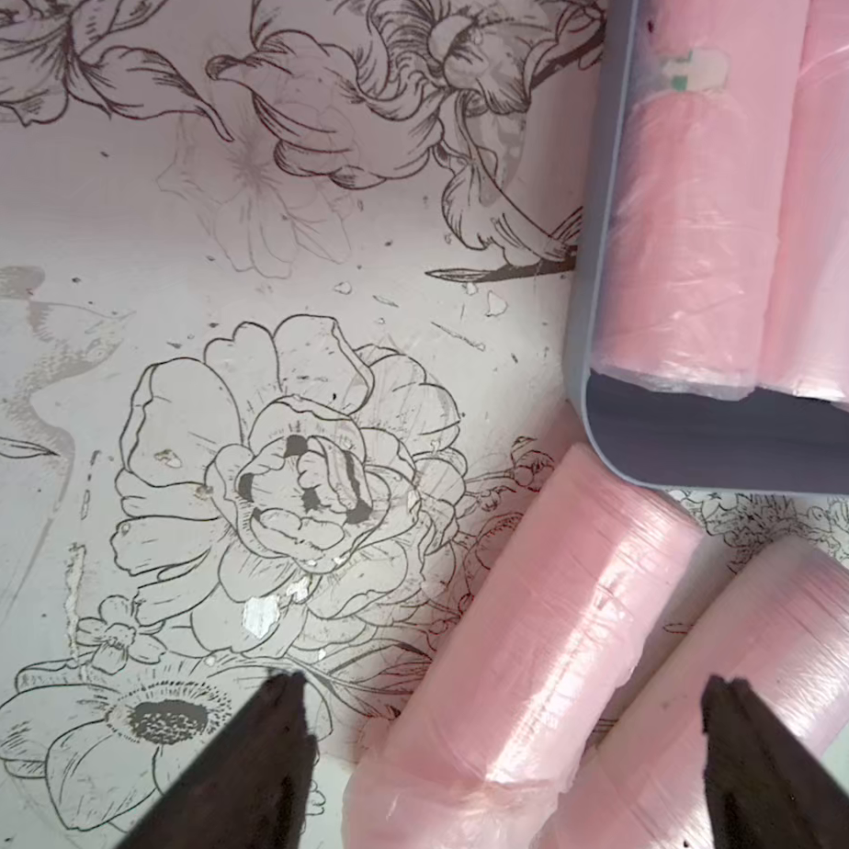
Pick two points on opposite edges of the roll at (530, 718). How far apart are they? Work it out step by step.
Real size ≈ 4.9 cm
Edges: (437, 657), (581, 752)
Size in pixels = √((581 − 437)² + (752 − 657)²) = 173 px
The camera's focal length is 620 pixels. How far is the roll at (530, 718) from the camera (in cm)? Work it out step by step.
Depth = focal length × real size / size in pixels = 620 × 4.9 / 173 = 17.6 cm
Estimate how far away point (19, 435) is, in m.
0.18
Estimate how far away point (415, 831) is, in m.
0.17
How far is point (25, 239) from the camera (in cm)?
17.2
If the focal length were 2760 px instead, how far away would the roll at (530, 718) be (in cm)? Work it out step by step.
Depth = focal length × real size / size in pixels = 2760 × 4.9 / 173 = 78.2 cm
